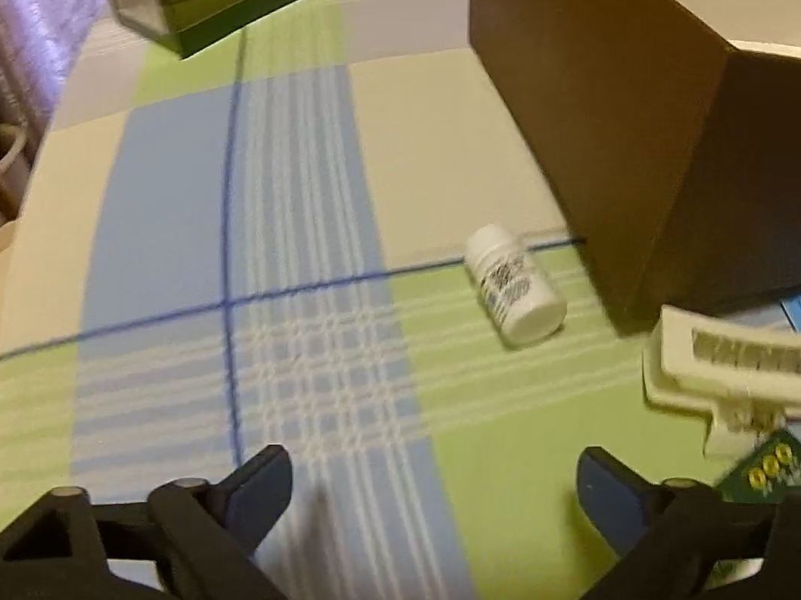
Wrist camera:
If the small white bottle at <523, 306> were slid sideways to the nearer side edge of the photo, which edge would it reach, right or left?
Right
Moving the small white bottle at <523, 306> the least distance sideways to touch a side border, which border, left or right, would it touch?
Right
